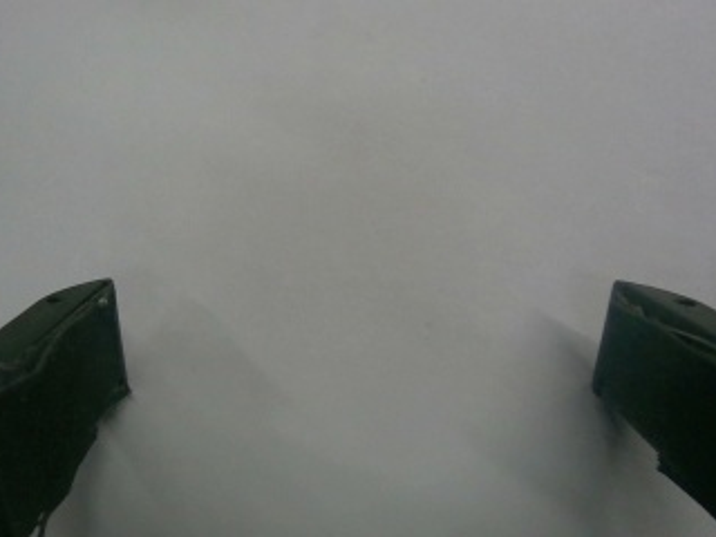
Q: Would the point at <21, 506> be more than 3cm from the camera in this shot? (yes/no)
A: Yes
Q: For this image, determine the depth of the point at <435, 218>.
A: Approximately 12.9cm
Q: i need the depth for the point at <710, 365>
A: Approximately 6.4cm
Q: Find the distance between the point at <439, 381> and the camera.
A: Approximately 11.3cm
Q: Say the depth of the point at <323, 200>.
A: Approximately 12.9cm
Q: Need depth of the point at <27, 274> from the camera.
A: Approximately 11.2cm
